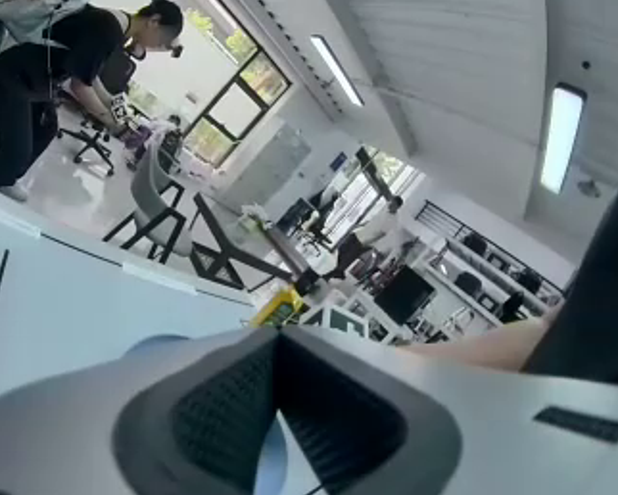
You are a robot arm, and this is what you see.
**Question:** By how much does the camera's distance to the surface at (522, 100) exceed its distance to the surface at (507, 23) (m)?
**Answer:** 0.52 m

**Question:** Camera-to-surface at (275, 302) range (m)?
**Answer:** 0.59 m

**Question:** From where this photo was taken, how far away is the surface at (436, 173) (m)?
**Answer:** 3.88 m

